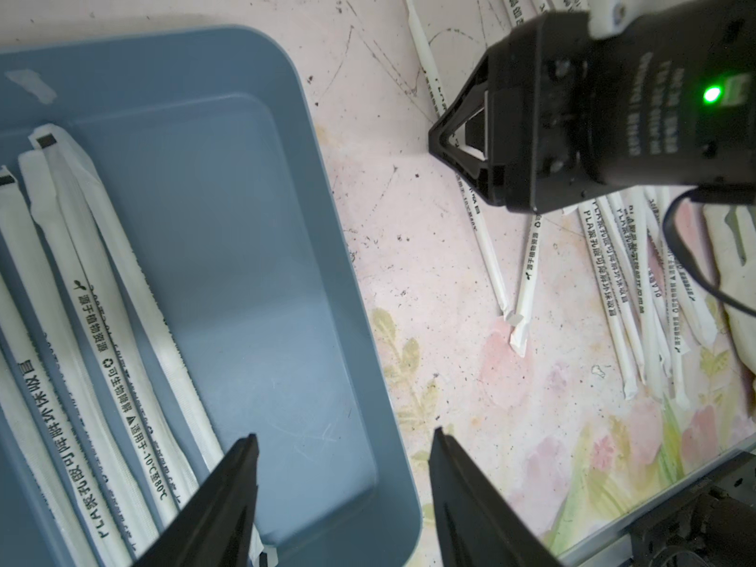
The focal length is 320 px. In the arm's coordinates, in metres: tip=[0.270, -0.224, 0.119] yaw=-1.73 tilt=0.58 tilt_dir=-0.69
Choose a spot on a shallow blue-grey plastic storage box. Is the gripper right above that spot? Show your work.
Shallow blue-grey plastic storage box: at (183, 109)
Where the gripper would land: (294, 372)
Gap right in the image ≈ -0.060 m
Gap up in the image ≈ 0.136 m
Image right, in the arm's axes = (cos(yaw), sin(yaw)) = (cos(-1.73), sin(-1.73)) = (-0.159, -0.987)
Image up, in the arm's axes = (-sin(yaw), cos(yaw)) = (0.987, -0.159)
Move = gap right * image right + gap up * image up = -0.060 * (-0.159, -0.987) + 0.136 * (0.987, -0.159) = (0.144, 0.038) m
Goal = tip + move = (0.270, -0.224) + (0.144, 0.038) = (0.414, -0.186) m
Length of the move = sqrt(0.144^2 + 0.038^2) = 0.149 m
Lined up (within 0.02 m)? 0.149 >= 0.02, so no
